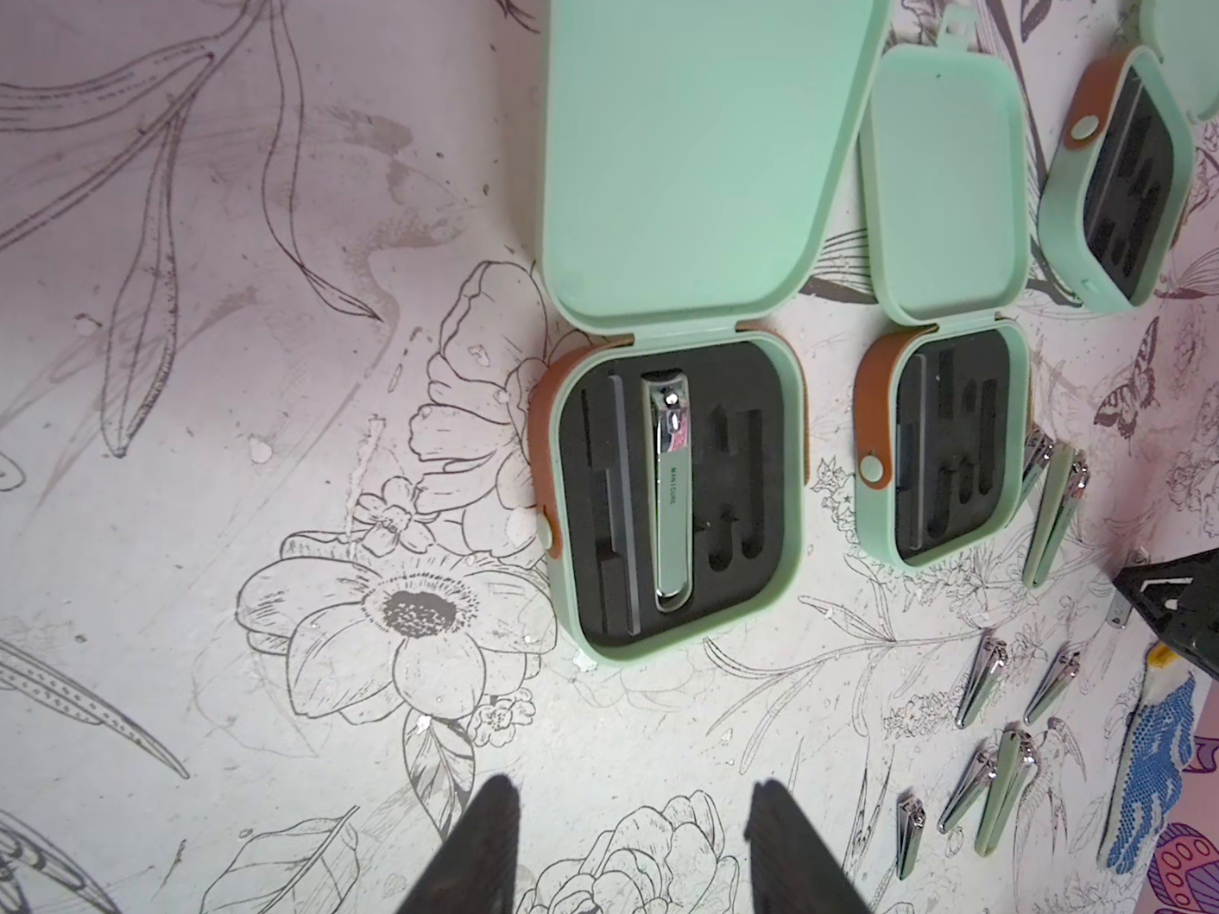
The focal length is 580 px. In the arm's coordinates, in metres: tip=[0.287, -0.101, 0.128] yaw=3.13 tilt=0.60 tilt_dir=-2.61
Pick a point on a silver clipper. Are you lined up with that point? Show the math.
Silver clipper: at (673, 496)
Spot straight below the gripper: (461, 589)
Gap right in the picture ~ 0.074 m
Gap up in the picture ~ 0.025 m
Picture right, in the arm's axes = (cos(yaw), sin(yaw)) = (cos(3.13), sin(3.13)) = (-1.000, 0.012)
Picture up, in the arm's axes = (-sin(yaw), cos(yaw)) = (-0.012, -1.000)
Move = gap right * picture right + gap up * picture up = 0.074 * (-1.000, 0.012) + 0.025 * (-0.012, -1.000) = (-0.074, -0.024) m
Goal = tip + move = (0.287, -0.101) + (-0.074, -0.024) = (0.213, -0.125) m
Distance to move = sqrt((-0.074)**2 + (-0.024)**2) = 0.078 m
Lined up (within 0.02 m)? 0.078 >= 0.02, so no
